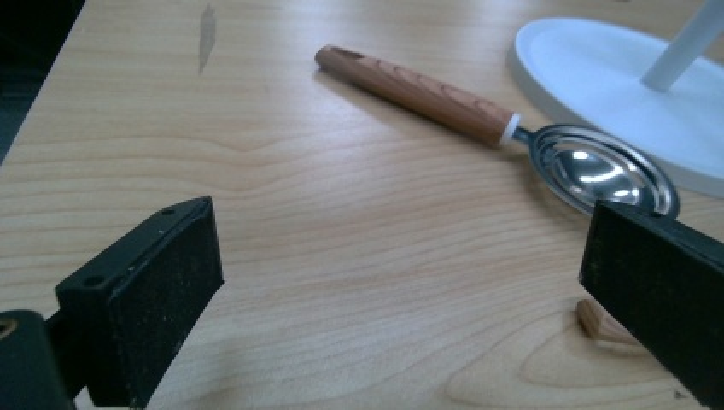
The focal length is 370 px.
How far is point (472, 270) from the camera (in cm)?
14.6
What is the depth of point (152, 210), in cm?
14.1
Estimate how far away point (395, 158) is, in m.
0.184
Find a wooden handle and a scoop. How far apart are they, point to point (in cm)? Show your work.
Wooden handle: pixel (426, 96), depth ≈ 19.9 cm
Scoop: pixel (591, 168), depth ≈ 18.6 cm
Gap across the image ≈ 9.1 cm
Depth gap = 19.9 − 18.6 = 1.3 cm
Total distance = √(gap across the image² + depth gap²) = √(9.1² + 1.3²) = 9.2 cm
